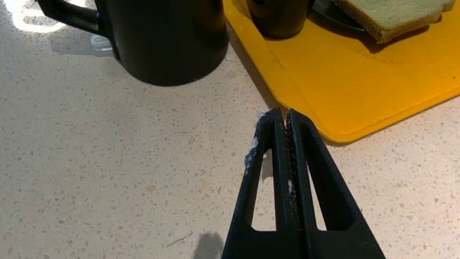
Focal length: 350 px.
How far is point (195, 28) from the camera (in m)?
0.36
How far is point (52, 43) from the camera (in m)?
0.45
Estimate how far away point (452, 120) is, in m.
0.39
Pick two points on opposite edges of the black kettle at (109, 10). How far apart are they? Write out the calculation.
True size ≈ 18.8 cm
Edges: (41, 10), (223, 10)
Size in pixels = 223 − 41 = 182 px
